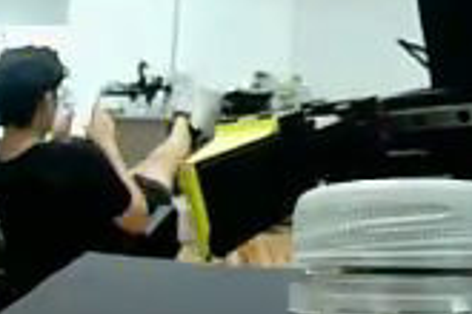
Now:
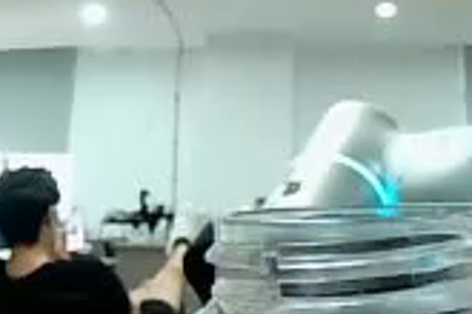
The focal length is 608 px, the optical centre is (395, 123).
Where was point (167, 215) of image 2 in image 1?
[165, 87]
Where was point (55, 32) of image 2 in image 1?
out of view
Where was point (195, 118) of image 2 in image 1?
out of view
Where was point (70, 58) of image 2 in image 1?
out of view
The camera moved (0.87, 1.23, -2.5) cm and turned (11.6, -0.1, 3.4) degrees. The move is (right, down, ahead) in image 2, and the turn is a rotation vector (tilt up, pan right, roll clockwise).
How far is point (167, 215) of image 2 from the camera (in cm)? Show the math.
In image 1: (165, 87)
Lens distortion: too large to triangulate
Estimated depth ≈ 353.9 cm
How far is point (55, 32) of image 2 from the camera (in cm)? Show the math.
In image 1: out of view, so can't triangulate
Estimated depth ≈ 393.3 cm
